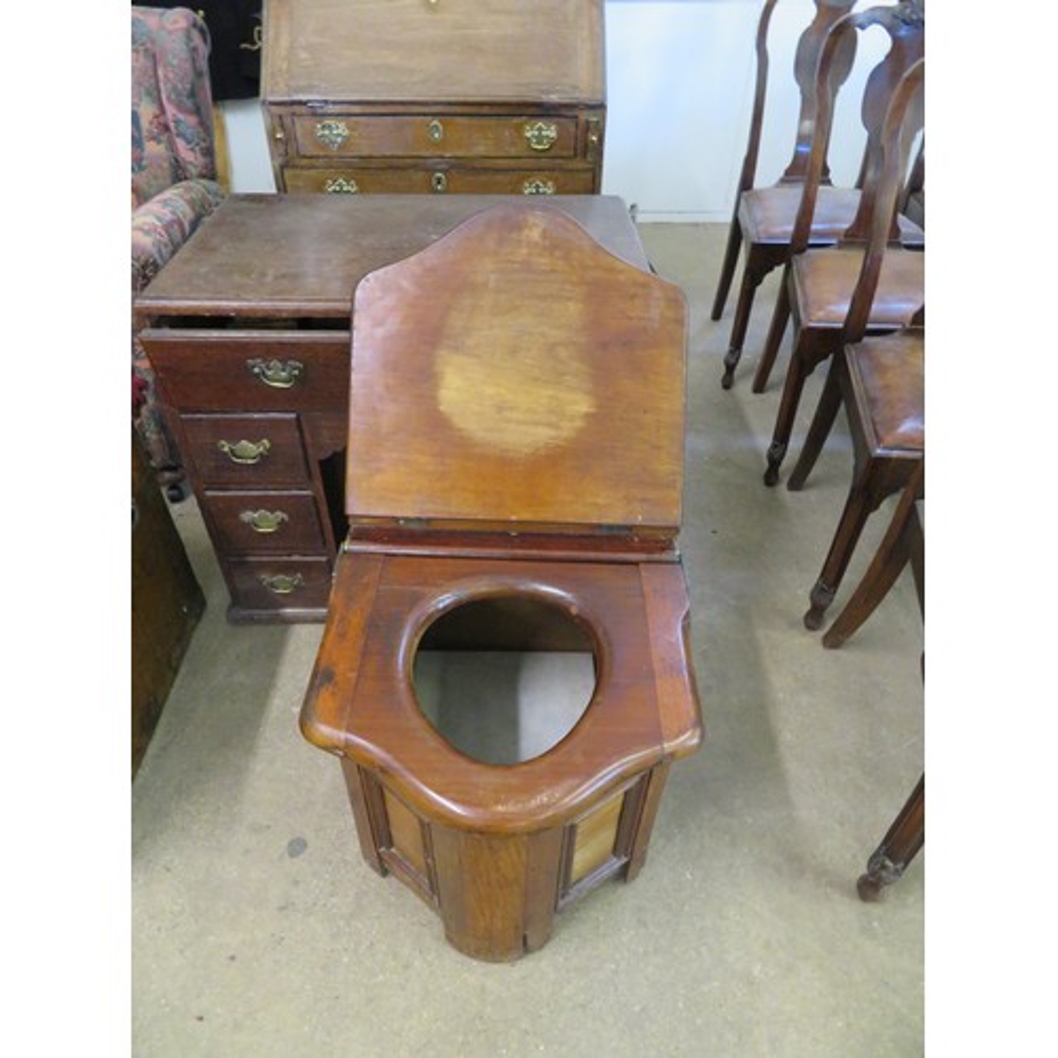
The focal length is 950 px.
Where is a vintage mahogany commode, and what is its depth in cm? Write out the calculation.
Position in the image: (513, 561)
Edge pixels: (494, 955), (525, 206)
Apparent span = √((525 − 494)² + (955 − 206)²) = 750 px
Real span ≈ 106.5 cm
Depth = focal length × real span / apparent span = 950 × 106.5 / 750 = 134.9 cm
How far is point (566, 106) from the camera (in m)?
2.040
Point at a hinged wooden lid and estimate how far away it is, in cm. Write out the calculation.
Position in the image: (517, 386)
Edge pixels: (352, 369), (682, 398)
Apparent span = √((682 − 352)² + (398 − 369)²) = 331 px
Real span ≈ 47.3 cm
Depth = focal length × real span / apparent span = 950 × 47.3 / 331 = 135.8 cm
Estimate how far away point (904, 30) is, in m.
1.640
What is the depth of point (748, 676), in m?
1.737
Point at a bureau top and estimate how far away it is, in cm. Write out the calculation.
Position in the image: (331, 246)
Edge pixels: (140, 293), (623, 204)
Apparent span = √((623 − 140)² + (293 − 204)²) = 491 px
Real span ≈ 80.9 cm
Depth = focal length × real span / apparent span = 950 × 80.9 / 491 = 156.5 cm
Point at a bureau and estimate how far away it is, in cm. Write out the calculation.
Position in the image: (290, 369)
Edge pixels: (231, 618), (375, 195)
Apparent span = √((375 − 231)² + (618 − 195)²) = 447 px
Real span ≈ 72.6 cm
Depth = focal length × real span / apparent span = 950 × 72.6 / 447 = 154.3 cm
